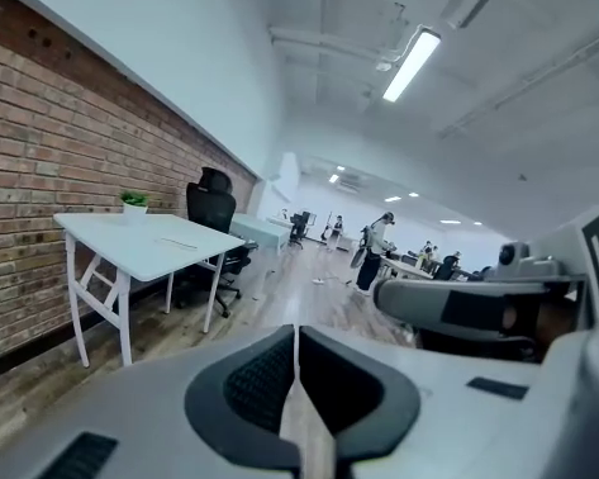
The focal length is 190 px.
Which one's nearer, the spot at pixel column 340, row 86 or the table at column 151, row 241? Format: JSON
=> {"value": "table at column 151, row 241"}
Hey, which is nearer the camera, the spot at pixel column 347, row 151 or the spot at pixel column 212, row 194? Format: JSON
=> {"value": "spot at pixel column 212, row 194"}
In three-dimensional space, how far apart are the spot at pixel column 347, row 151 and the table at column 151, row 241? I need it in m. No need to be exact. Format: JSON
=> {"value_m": 3.4}
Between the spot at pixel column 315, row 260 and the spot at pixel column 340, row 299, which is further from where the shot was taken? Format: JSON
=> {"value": "spot at pixel column 315, row 260"}
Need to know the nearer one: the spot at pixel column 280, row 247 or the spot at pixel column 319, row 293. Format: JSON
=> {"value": "spot at pixel column 280, row 247"}
